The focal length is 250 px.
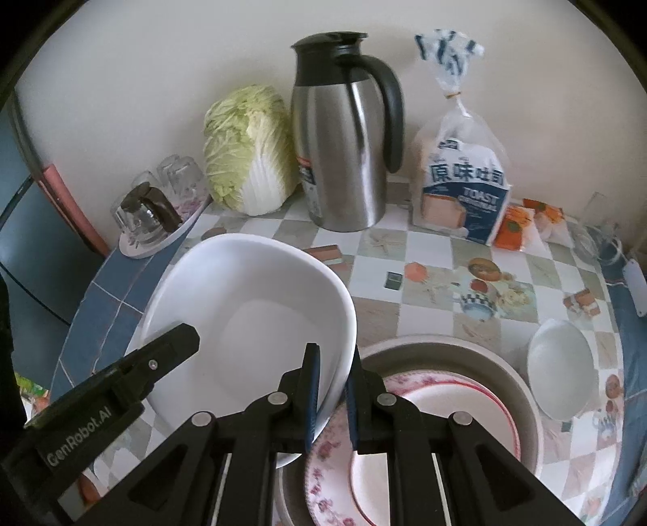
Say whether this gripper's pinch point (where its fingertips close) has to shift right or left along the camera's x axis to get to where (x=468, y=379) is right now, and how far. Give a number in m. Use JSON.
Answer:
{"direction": "right", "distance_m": 0.117}

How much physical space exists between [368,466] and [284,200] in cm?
38.0

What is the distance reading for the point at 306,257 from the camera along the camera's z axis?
12.1 cm

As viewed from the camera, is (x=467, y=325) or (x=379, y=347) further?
(x=467, y=325)

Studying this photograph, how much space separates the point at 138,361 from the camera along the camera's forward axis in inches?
3.25

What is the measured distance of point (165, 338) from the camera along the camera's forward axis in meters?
0.111

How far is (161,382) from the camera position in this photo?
106mm

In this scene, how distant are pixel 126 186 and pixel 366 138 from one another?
0.808m

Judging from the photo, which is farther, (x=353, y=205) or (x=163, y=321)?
(x=353, y=205)

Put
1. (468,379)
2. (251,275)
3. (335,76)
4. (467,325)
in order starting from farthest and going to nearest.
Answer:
(467,325), (335,76), (468,379), (251,275)

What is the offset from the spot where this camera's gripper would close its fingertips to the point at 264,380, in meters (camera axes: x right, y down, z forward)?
(-0.043, 0.027, 0.024)

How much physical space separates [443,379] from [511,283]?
0.199 metres

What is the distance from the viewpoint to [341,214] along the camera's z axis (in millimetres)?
340

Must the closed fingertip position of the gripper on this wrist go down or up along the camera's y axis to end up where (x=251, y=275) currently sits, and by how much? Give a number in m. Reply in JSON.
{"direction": "up", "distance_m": 0.042}

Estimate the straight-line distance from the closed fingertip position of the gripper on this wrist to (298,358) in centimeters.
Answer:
3.5

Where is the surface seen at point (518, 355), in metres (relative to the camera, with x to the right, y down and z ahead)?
(0.228, 0.083, 0.224)

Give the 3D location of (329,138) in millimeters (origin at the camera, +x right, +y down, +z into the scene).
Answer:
(2, -171, 255)

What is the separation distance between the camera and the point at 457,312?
0.268 meters

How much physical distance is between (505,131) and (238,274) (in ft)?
1.474

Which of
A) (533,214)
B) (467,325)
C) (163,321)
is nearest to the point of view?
(163,321)

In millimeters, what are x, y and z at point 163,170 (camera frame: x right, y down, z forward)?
(-369, -257, 427)

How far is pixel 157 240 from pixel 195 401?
413 millimetres

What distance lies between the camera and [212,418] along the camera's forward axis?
2.61 inches

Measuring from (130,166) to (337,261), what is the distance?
2.350 ft

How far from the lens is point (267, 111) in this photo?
0.836ft

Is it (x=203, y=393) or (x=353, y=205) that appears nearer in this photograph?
(x=203, y=393)

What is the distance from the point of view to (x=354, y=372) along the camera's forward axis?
9.6 cm
